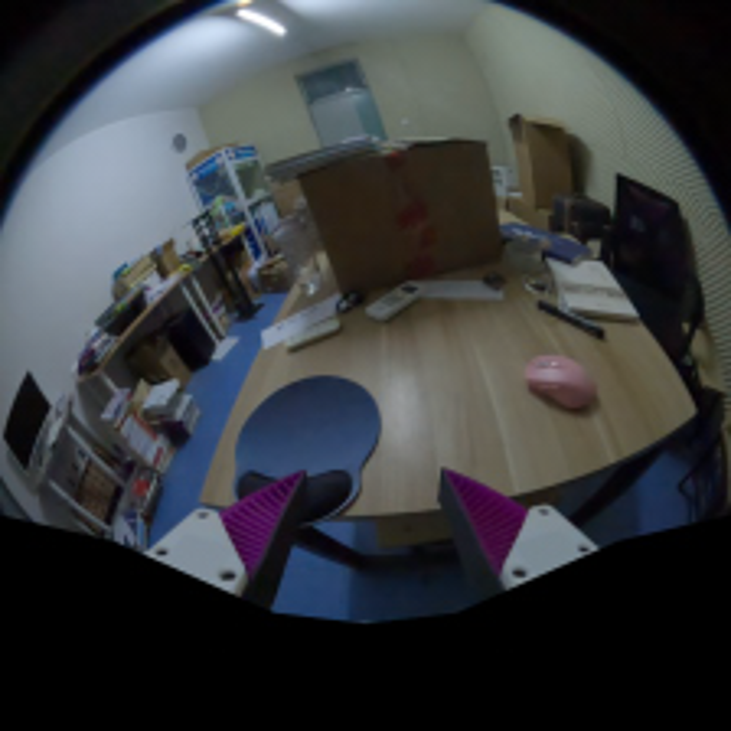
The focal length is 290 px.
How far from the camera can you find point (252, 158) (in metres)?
2.757

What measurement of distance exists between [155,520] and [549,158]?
139.01 inches

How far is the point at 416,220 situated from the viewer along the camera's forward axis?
1.806 feet

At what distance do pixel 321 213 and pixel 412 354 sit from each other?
350 mm

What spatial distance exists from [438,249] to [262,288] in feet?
8.859

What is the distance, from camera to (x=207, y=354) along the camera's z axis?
2129 millimetres

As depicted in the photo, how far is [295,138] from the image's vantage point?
9.212ft

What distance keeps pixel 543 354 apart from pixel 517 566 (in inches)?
15.69

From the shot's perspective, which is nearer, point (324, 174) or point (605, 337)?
point (605, 337)

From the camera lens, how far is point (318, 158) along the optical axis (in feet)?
1.557

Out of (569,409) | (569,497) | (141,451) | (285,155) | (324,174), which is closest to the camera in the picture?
(569,409)

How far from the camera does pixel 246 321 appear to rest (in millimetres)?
2521

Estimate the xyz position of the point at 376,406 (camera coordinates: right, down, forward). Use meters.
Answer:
(0.015, 0.057, 0.393)

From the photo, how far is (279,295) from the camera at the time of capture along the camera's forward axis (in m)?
2.761

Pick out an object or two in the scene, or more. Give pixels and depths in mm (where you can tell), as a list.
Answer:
- pink mouse (566, 383): 291 mm
- light wooden table (458, 409): 356 mm
- book (589, 295): 419 mm
- black monitor (657, 243)
- large cardboard box (409, 210): 537 mm

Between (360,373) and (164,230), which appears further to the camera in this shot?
(164,230)

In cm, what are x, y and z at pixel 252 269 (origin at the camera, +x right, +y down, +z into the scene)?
(-126.2, -106.7, 289.0)

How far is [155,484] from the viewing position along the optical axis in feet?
3.848
